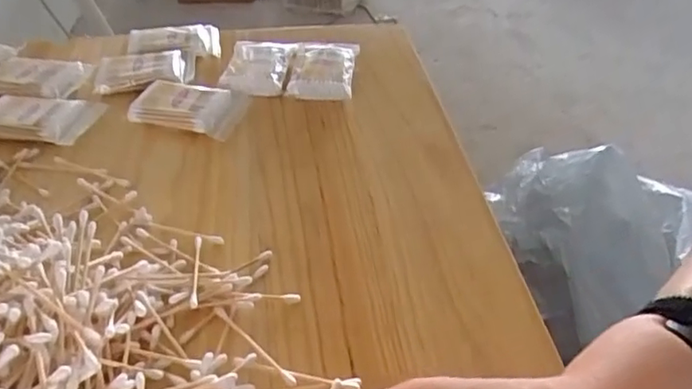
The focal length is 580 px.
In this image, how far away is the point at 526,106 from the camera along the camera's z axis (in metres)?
1.377

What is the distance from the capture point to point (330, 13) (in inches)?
64.18

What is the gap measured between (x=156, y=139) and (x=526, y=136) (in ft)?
3.352

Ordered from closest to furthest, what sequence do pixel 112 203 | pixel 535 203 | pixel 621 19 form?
1. pixel 112 203
2. pixel 535 203
3. pixel 621 19

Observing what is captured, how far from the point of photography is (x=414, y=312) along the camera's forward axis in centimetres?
35.9

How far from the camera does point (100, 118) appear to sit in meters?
0.500

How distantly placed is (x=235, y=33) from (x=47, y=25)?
0.736m

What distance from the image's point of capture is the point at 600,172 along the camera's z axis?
0.839 meters

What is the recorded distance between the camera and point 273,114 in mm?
524

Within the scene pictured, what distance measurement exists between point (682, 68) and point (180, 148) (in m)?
1.483

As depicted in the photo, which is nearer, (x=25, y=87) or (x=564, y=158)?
(x=25, y=87)

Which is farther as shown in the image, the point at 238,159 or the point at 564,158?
the point at 564,158

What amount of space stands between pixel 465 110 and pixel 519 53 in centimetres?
35.5

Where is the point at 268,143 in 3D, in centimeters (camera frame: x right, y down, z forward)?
(-6.4, -4.3, 48.4)

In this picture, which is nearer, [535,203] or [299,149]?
[299,149]

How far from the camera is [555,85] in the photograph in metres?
1.439

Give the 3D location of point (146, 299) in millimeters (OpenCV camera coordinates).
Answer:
(-117, 61, 346)

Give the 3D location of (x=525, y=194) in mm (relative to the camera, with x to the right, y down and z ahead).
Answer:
(270, -1, 880)

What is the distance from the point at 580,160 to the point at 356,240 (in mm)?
566

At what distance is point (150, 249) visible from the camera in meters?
0.395

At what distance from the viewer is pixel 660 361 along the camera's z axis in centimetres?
25.1

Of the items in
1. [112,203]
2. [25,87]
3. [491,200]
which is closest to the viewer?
[112,203]

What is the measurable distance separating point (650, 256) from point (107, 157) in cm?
73.6
